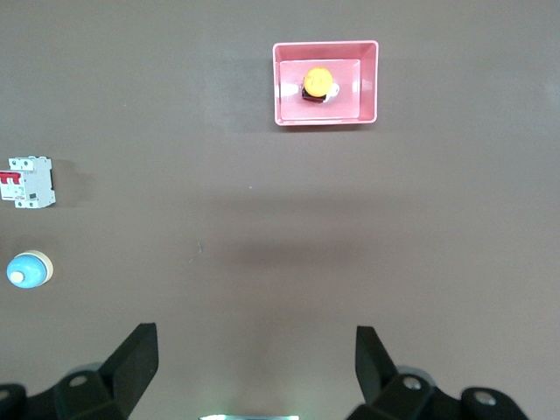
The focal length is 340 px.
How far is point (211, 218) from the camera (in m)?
0.577
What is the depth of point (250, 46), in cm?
52.0
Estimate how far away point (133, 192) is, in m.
0.566
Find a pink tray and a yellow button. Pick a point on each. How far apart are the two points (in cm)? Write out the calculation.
Pink tray: pixel (351, 60), depth: about 52.5 cm
Yellow button: pixel (318, 80), depth: about 45.4 cm
Gap in the image plane: about 8.4 cm
Depth gap = 52.5 - 45.4 = 7.1 cm
Straight-line distance = sqrt(gap in the image plane^2 + depth gap^2) = sqrt(8.4^2 + 7.1^2) = 11.0 cm
